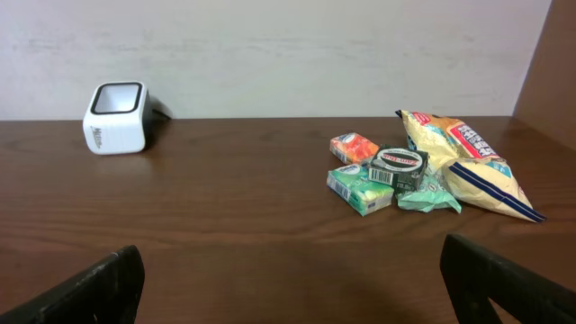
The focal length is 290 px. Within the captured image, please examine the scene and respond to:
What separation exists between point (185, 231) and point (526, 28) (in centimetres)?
69.7

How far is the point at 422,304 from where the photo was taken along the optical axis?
0.858ft

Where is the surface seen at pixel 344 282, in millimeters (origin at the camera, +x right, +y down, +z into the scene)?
(57, 117, 281)

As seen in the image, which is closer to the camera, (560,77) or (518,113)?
(560,77)

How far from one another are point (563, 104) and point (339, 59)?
0.421m

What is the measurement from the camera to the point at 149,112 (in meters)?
0.532

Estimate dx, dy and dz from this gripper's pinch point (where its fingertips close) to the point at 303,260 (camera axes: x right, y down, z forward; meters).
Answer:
(0.019, 0.069, 0.208)

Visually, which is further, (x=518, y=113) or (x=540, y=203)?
(x=518, y=113)

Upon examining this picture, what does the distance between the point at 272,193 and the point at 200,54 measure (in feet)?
0.988

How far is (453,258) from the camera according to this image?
8.7 centimetres

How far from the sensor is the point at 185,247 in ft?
1.034

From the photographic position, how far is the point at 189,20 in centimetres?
49.6

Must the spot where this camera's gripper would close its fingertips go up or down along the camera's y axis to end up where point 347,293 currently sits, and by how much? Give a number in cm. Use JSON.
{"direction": "down", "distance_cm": 8.9}

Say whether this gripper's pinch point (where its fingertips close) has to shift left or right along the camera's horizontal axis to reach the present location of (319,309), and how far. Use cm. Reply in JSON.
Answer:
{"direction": "right", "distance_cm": 3.0}

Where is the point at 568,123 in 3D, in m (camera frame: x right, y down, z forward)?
(0.516, -0.067, 0.527)

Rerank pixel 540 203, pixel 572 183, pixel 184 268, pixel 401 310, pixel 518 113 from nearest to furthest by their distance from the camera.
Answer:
pixel 401 310 → pixel 184 268 → pixel 540 203 → pixel 572 183 → pixel 518 113

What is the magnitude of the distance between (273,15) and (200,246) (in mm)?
393

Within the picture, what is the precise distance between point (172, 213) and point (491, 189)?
38.5 cm

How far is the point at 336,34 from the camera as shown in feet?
1.719

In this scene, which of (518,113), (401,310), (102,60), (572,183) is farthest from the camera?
(518,113)

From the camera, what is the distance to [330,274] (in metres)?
0.289

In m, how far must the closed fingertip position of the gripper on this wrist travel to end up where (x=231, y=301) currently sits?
0.197

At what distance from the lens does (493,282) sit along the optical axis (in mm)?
71

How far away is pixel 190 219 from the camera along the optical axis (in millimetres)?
351

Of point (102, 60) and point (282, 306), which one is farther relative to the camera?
point (102, 60)

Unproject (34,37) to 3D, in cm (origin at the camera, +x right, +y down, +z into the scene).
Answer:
(-43.3, -21.3, 50.0)

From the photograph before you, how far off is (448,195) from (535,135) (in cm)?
36.6
